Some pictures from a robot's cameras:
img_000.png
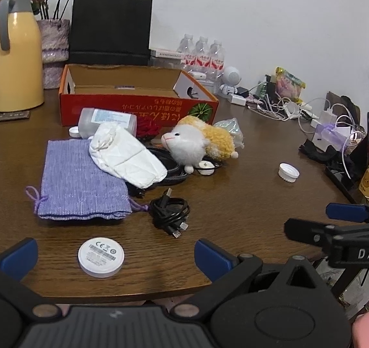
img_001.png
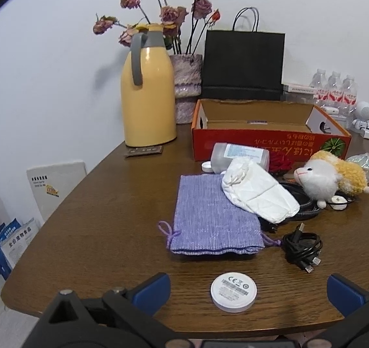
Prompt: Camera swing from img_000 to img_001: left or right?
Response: left

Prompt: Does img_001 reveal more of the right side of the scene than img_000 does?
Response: no

